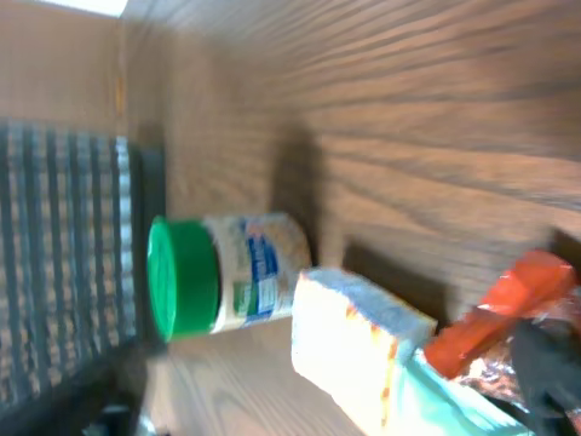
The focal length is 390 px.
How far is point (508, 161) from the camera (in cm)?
13.5
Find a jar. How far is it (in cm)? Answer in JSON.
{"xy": [226, 260], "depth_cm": 20.8}
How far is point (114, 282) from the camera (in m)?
0.515
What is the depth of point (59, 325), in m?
0.481
